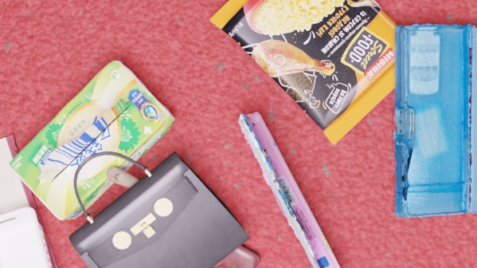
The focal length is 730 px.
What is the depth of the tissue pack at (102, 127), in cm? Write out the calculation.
Endpoints: (36, 197), (148, 88)
Real size ≈ 19.1 cm
Apparent size = √((148 - 36)² + (197 - 88)²) = 156 px
Distance from the camera = focal length × real size / apparent size = 730 × 19.1 / 156 = 89.4 cm
